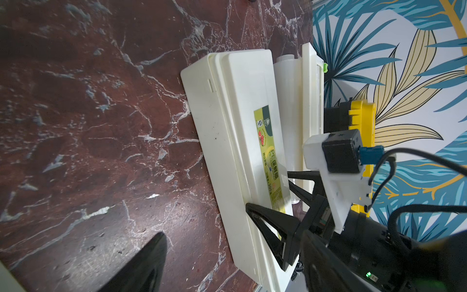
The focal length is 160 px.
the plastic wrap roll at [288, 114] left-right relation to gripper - Right
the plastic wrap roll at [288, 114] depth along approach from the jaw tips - 12 inches
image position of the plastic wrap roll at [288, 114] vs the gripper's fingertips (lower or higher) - Higher
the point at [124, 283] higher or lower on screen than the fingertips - Lower
